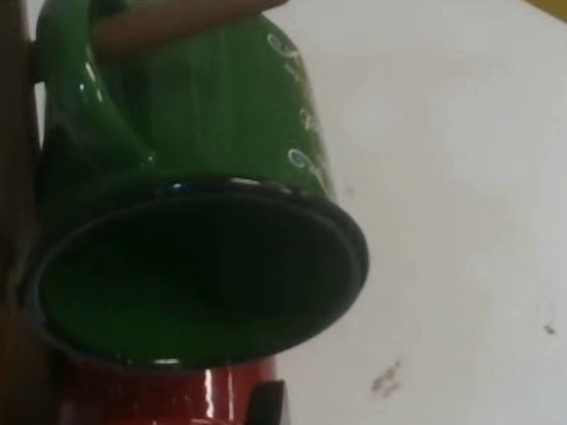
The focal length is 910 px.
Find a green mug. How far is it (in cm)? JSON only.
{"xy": [198, 246], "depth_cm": 29.4}
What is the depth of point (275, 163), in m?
0.215
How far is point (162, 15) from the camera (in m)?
0.194
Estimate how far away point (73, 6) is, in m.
0.200
